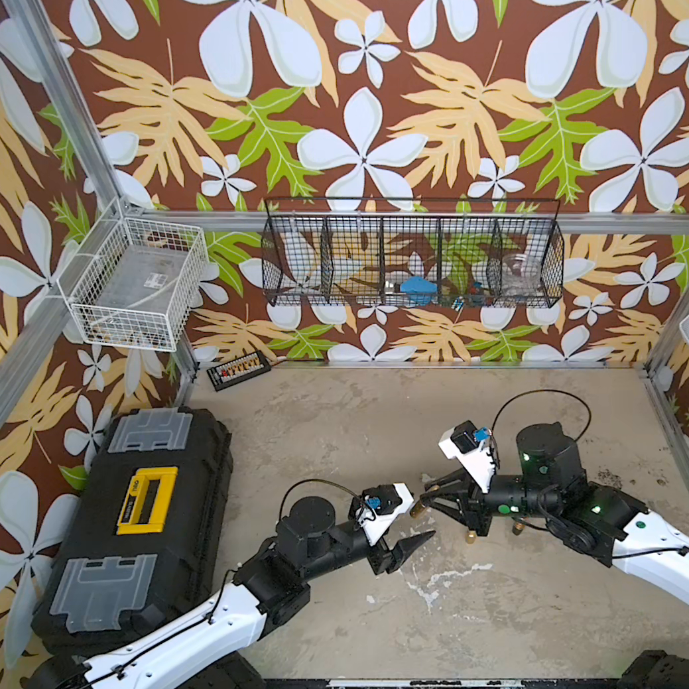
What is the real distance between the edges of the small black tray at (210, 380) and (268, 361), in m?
0.146
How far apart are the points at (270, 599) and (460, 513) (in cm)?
26.9
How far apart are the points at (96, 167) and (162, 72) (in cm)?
20.5
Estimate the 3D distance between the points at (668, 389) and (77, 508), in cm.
130.1
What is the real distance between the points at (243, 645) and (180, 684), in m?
0.080
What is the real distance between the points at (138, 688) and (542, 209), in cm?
96.8
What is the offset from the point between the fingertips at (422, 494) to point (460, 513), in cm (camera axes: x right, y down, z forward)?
5.1, 2.0, -4.3
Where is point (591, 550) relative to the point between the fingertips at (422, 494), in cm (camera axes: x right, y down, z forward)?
18.7, 3.8, -15.6
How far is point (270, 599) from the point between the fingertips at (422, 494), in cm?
25.3
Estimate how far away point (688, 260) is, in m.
1.038
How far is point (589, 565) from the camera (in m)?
0.913
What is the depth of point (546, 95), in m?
0.793
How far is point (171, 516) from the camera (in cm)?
77.8
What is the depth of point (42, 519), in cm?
75.2
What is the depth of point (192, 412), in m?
0.905
